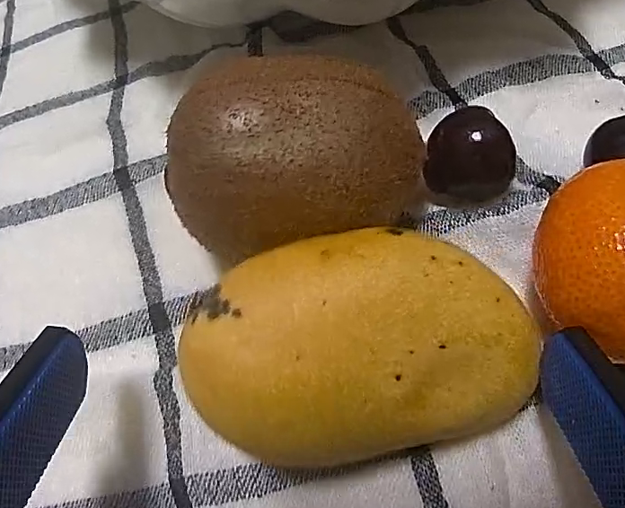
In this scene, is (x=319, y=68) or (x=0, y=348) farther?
(x=0, y=348)

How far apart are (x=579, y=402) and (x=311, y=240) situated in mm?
63

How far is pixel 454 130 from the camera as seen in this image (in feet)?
0.45

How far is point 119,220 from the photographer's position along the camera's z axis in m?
0.17

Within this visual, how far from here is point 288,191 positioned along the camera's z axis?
0.12 m

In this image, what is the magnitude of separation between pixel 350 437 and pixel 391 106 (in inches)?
3.00

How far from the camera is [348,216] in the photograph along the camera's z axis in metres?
0.12

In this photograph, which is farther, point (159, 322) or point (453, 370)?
point (159, 322)

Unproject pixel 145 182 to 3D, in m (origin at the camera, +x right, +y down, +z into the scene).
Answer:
(-0.054, -0.022, 0.172)

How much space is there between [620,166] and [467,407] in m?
0.06

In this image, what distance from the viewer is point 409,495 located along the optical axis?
0.390 feet

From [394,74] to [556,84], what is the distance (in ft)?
0.18

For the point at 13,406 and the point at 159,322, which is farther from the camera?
the point at 159,322

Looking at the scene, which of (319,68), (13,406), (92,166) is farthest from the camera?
(92,166)

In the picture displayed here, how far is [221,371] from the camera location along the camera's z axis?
0.10 meters

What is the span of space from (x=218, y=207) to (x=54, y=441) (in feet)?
0.20

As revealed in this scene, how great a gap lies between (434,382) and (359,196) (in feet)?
0.14

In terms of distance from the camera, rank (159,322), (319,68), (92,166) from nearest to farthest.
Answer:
1. (319,68)
2. (159,322)
3. (92,166)

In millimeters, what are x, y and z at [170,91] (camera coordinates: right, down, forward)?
(-52, -58, 190)

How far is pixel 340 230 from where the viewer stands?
0.393ft

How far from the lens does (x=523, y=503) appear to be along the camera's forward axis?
4.46 inches

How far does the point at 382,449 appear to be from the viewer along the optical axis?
10.7 cm

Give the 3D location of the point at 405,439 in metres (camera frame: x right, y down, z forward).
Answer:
(0.018, 0.038, 0.106)
